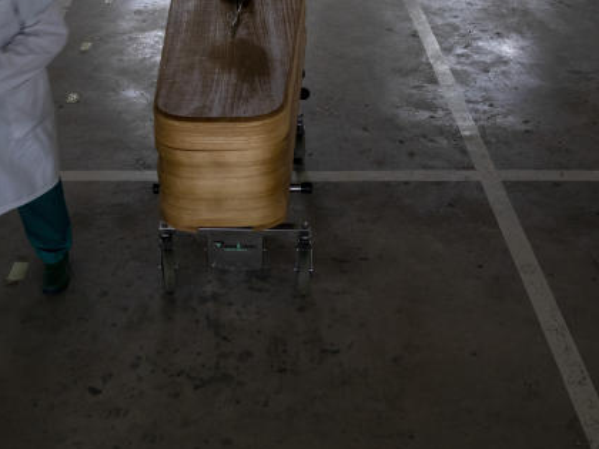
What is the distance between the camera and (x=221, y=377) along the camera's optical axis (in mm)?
3560

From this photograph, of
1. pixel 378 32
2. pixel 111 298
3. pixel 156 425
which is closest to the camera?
pixel 156 425

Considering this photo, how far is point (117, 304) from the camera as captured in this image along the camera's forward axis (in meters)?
3.90

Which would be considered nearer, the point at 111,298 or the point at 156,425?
the point at 156,425

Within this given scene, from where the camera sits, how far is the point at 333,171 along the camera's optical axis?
490 centimetres

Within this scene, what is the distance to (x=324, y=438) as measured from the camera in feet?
10.9

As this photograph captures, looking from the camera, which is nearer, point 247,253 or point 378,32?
point 247,253

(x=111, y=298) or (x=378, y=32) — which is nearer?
(x=111, y=298)

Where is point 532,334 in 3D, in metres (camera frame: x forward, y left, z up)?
(3.86, -1.01, -0.47)

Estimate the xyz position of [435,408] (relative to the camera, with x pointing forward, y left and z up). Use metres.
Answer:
(3.49, -0.53, -0.72)

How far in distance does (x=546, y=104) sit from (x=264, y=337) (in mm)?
2932

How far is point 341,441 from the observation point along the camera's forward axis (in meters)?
3.32

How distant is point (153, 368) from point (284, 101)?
4.10 feet

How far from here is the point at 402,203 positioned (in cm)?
467

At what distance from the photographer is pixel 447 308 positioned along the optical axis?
397 centimetres

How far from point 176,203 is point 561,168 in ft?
8.18

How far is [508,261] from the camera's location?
14.0 ft

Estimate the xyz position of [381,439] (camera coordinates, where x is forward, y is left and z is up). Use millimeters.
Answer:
(3342, -304, -811)

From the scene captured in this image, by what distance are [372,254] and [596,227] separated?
1219mm

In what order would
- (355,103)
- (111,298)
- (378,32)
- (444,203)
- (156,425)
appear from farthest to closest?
(378,32) → (355,103) → (444,203) → (111,298) → (156,425)

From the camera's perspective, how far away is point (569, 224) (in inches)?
180

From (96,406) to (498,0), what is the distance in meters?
5.36

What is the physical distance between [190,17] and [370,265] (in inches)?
60.0
